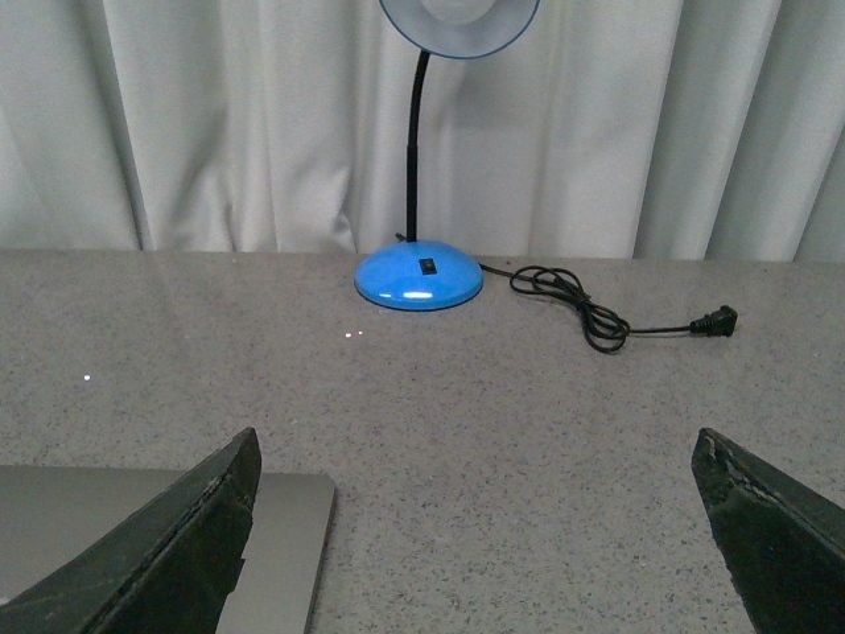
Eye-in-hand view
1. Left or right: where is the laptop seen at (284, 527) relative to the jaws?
left
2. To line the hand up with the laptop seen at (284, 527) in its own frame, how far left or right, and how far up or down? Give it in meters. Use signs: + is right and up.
-0.09, -0.18
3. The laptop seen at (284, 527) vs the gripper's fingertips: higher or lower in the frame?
lower
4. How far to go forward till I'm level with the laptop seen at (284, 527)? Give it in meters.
0.13
